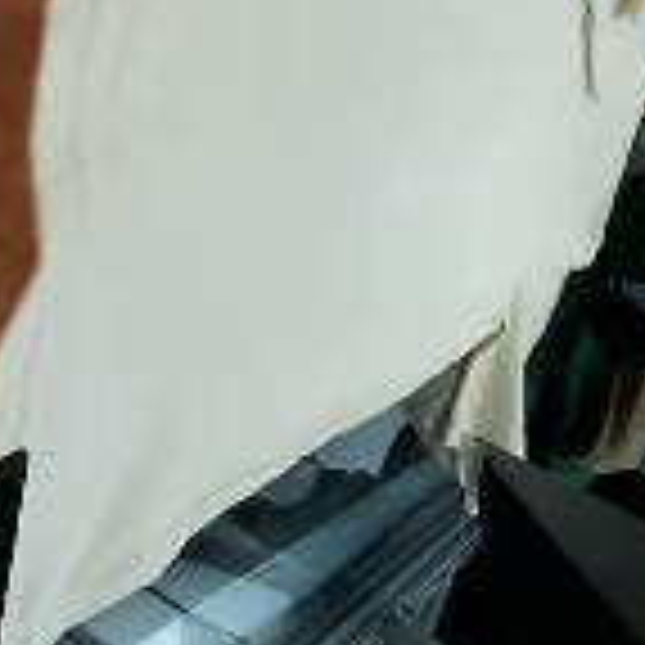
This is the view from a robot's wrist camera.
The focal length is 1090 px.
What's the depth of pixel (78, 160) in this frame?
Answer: The camera is 23.3cm from pixel (78, 160).
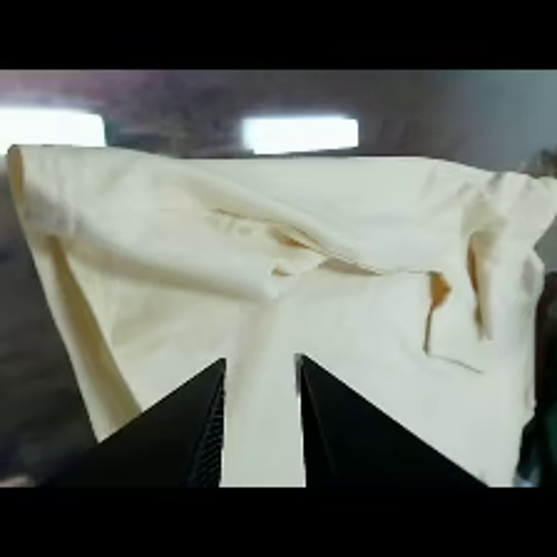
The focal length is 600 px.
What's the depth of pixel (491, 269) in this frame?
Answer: The camera is 64.1cm from pixel (491, 269).
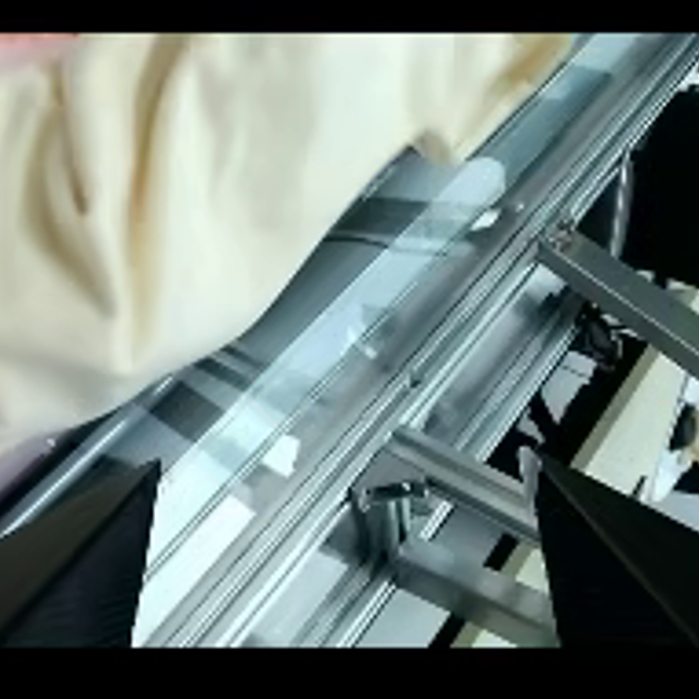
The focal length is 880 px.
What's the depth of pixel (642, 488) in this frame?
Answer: The camera is 123.2cm from pixel (642, 488).
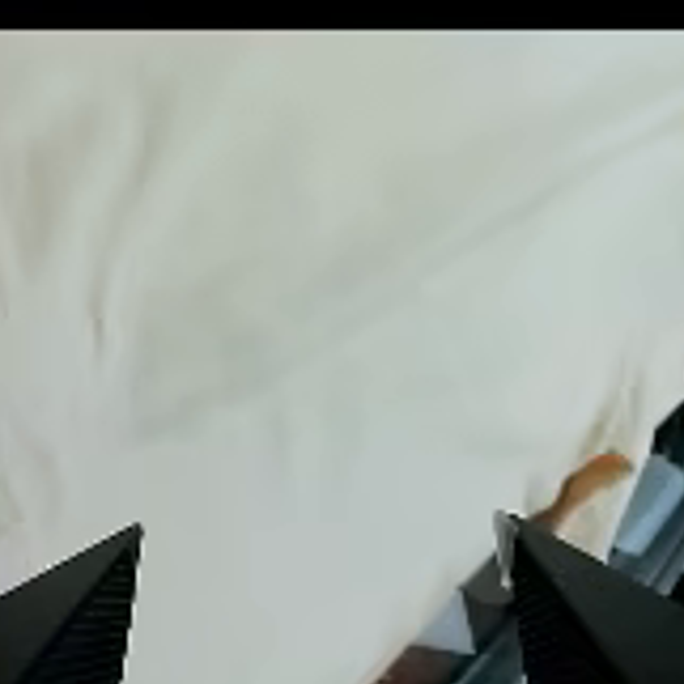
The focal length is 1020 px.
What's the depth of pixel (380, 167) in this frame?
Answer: The camera is 34.2cm from pixel (380, 167).
